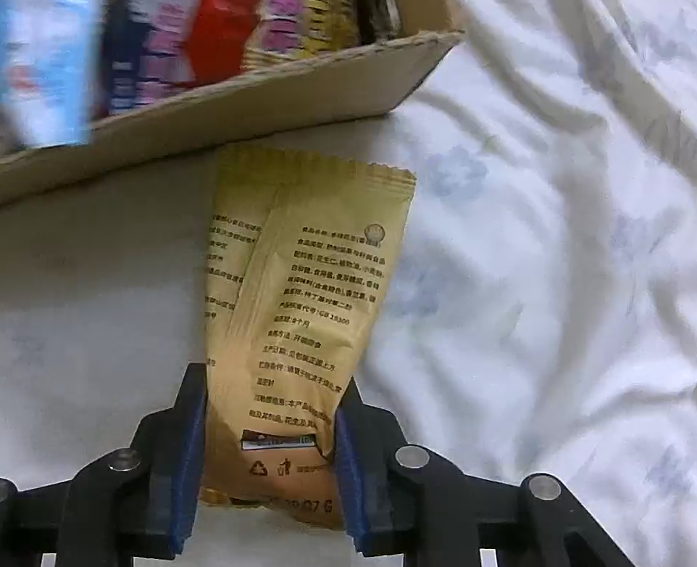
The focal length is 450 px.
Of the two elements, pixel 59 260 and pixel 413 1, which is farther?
pixel 59 260

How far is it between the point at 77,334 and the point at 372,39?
0.150 m

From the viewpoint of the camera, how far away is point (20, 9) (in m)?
0.062

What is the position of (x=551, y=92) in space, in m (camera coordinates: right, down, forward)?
(0.082, -0.072, 0.151)

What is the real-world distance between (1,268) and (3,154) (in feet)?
0.266

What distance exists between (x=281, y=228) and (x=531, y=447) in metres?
0.107

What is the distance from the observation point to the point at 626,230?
0.430ft

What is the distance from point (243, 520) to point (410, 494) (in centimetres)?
8.7

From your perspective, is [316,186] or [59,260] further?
[59,260]

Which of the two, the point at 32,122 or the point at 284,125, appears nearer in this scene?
the point at 32,122

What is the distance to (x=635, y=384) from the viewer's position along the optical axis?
0.132m

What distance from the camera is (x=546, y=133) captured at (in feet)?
0.502

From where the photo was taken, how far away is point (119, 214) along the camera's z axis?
0.515 ft

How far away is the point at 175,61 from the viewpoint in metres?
0.117

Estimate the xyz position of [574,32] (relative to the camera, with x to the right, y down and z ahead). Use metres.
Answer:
(0.101, -0.101, 0.149)

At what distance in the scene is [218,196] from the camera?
123mm

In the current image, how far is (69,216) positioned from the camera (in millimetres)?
157

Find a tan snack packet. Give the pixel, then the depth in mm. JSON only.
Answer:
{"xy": [301, 288], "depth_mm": 110}
